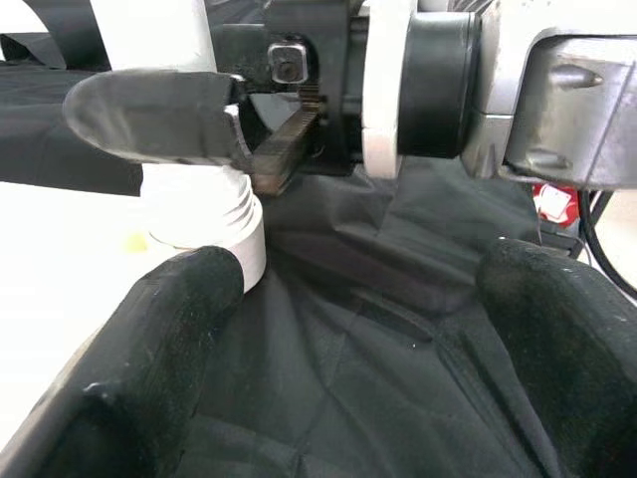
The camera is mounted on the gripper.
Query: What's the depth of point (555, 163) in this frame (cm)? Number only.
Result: 10.0
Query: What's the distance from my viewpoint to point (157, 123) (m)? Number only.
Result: 0.109
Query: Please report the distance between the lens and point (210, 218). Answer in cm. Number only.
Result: 15.3
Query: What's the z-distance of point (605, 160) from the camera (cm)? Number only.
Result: 9.3
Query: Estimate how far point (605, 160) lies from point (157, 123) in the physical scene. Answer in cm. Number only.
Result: 11.2
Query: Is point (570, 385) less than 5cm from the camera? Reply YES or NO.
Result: NO
